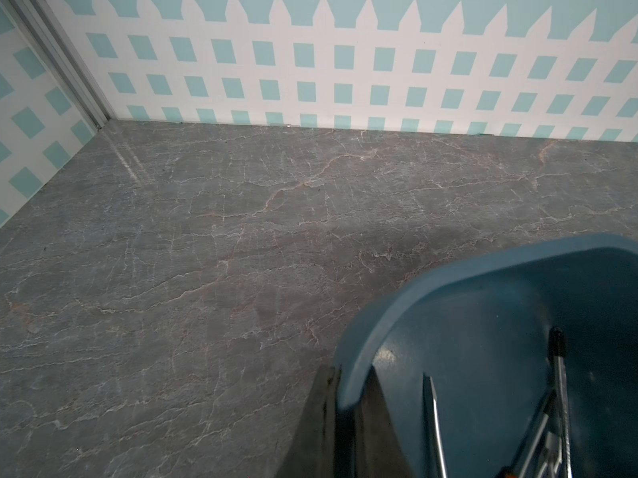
Seen from the camera, point column 109, row 144 lies further off than point column 118, row 444 by about 217 millimeters.
Looking through the camera, point column 355, row 36 is about 363 millimeters away.
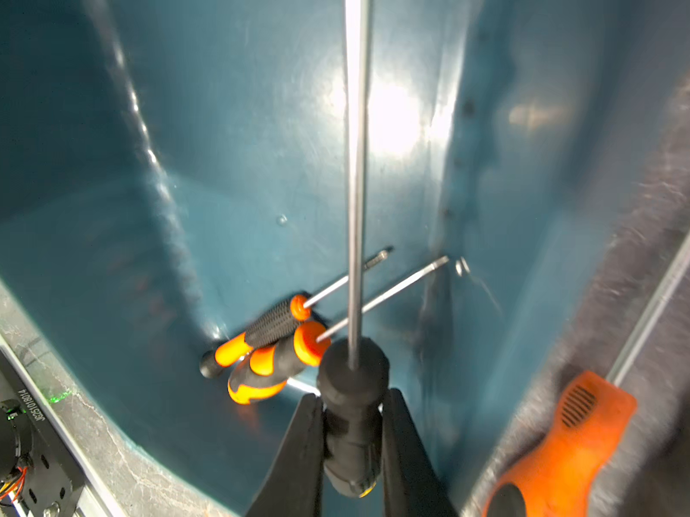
Seen from the camera, point column 78, row 398 lies further off than point column 189, row 329 by about 112 millimeters.
Looking through the camera, point column 566, row 397 is about 124 millimeters away.
